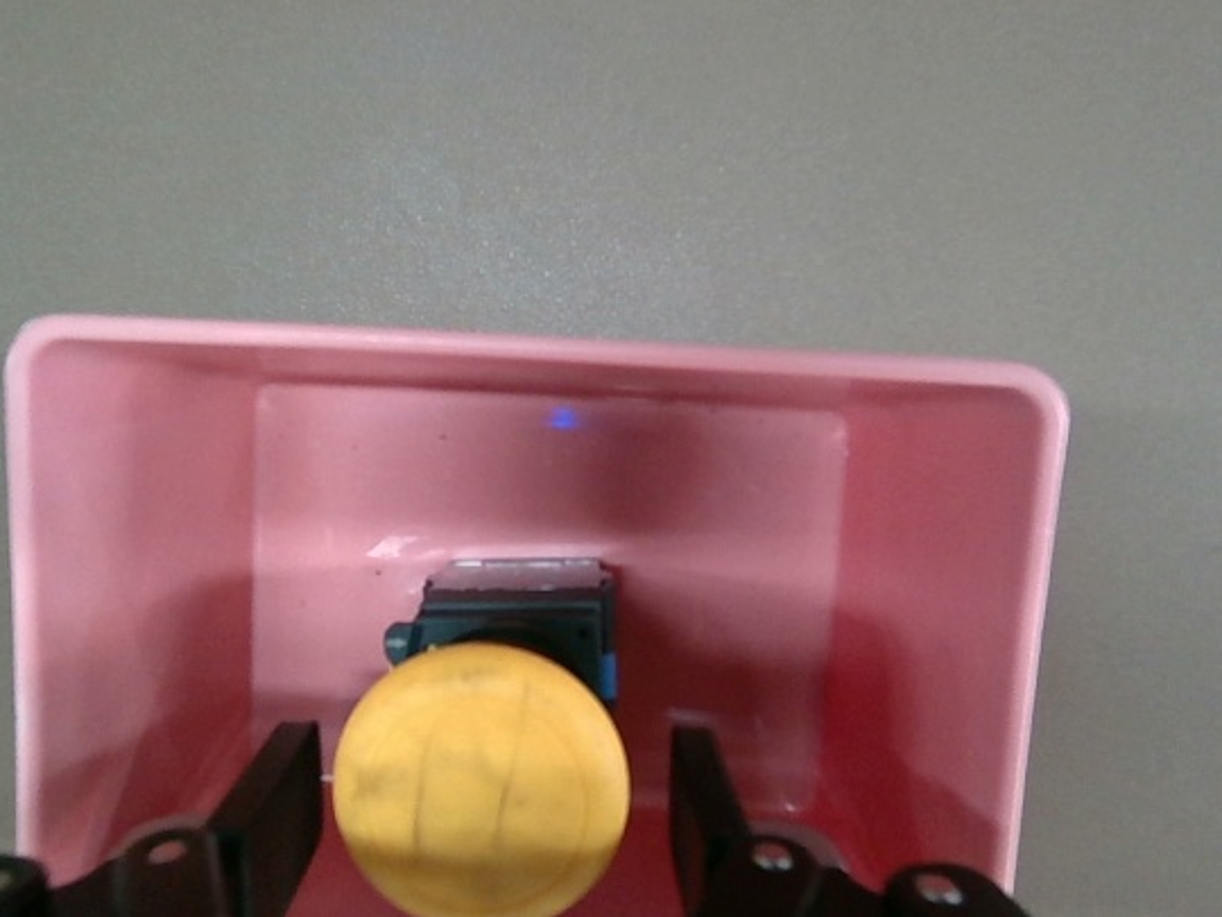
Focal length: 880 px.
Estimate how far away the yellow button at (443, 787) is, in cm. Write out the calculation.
Actual size ≈ 3.7 cm
Endpoints: (333, 787), (627, 787)
Size in pixels = 627 − 333 = 294 px
Distance = focal length × actual size / size in pixels = 880 × 3.7 / 294 = 11.1 cm
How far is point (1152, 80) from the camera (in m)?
0.18
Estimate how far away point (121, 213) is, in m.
0.19
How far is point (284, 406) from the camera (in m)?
0.19
